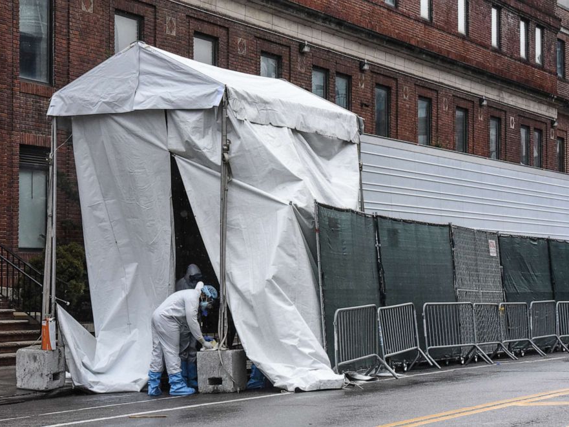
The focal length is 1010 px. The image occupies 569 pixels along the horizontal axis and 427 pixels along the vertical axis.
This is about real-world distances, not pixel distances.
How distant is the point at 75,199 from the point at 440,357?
28.8 feet

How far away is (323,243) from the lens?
1418 cm

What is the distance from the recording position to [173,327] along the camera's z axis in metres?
13.6

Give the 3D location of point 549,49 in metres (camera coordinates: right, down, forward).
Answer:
(11.31, -6.99, 42.85)

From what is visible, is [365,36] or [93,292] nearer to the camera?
[93,292]

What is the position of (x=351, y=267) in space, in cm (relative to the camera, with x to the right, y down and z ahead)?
(100, 81, 1499)

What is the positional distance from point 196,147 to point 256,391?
350 centimetres

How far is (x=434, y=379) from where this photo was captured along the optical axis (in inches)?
579

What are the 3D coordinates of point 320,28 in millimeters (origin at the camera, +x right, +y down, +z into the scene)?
(1060, -5512, 30057)

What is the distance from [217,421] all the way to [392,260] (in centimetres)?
709

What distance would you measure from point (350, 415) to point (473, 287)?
9.47 metres

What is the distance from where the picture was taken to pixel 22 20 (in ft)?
71.6

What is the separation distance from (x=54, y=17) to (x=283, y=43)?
8.32 metres

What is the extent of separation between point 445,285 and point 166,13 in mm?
10866

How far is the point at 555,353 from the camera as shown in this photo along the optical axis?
21516 millimetres

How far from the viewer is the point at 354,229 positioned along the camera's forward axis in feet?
50.3

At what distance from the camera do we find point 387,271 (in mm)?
16475

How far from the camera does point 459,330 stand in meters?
18.1

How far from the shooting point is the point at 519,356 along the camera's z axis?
66.9 feet

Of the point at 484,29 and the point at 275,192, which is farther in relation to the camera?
the point at 484,29

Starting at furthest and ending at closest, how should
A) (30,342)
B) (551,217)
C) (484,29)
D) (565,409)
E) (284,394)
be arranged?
(484,29) > (551,217) > (30,342) > (284,394) > (565,409)

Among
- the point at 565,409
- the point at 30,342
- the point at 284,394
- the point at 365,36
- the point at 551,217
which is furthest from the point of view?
the point at 365,36

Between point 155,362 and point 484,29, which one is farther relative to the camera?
point 484,29
